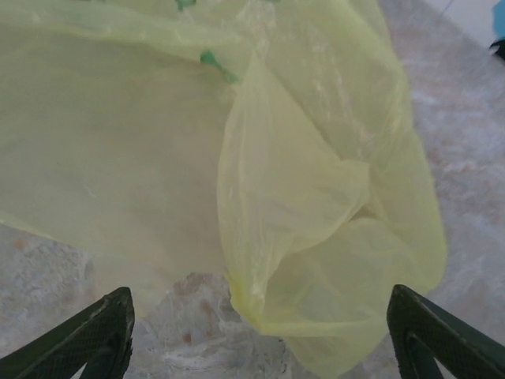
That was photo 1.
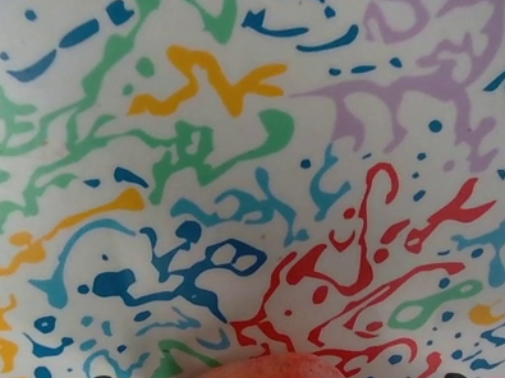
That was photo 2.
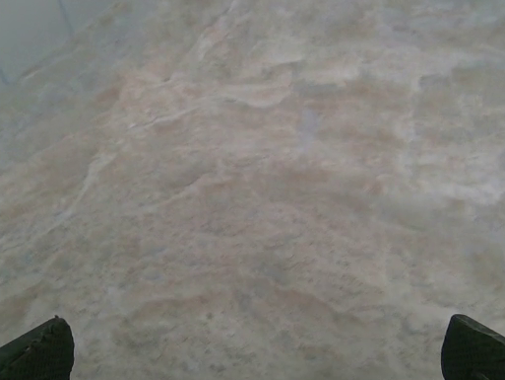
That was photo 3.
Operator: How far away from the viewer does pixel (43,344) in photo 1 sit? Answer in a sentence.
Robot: Pixel (43,344) in photo 1 has a depth from the camera of 6.1cm.
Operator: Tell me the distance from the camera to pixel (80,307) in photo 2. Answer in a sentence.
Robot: The z-distance from the camera to pixel (80,307) in photo 2 is 9.6cm.
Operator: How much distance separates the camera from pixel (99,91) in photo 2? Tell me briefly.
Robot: The camera depth at pixel (99,91) in photo 2 is 7.9cm.
